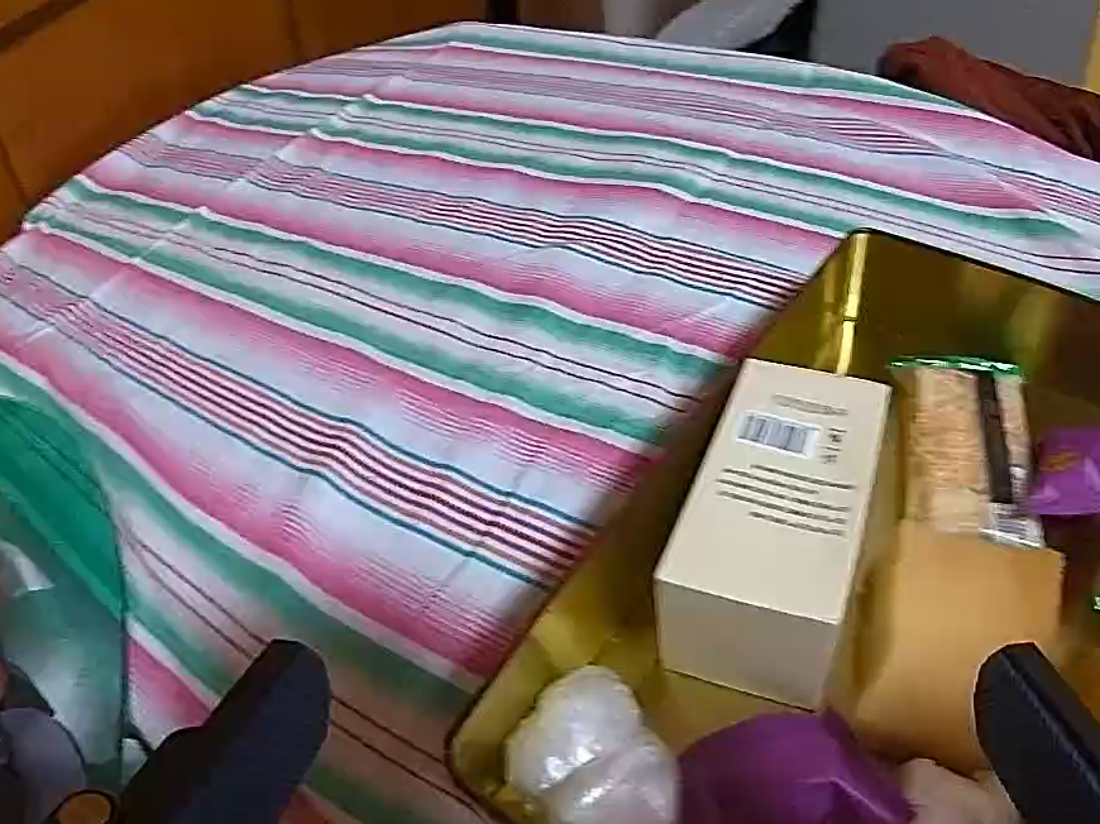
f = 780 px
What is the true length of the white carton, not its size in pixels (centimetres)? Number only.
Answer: 10.8
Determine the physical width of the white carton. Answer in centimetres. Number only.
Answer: 5.2
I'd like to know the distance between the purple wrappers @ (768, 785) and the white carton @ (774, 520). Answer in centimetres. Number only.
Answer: 7.4
